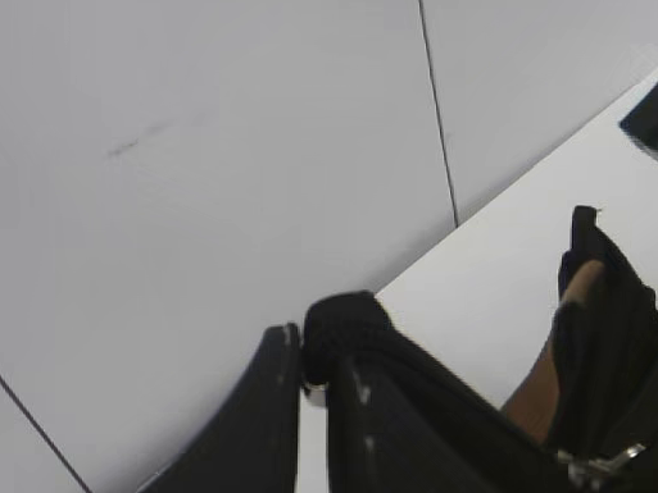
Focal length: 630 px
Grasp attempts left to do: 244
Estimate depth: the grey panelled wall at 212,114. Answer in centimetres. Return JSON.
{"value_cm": 39.0}
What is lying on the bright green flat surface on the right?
The surface is white, not green.
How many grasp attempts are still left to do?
There are 244 grasp attempts left to do.
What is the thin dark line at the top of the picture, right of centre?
It is a seam between two panels.
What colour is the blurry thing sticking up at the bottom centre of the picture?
Black
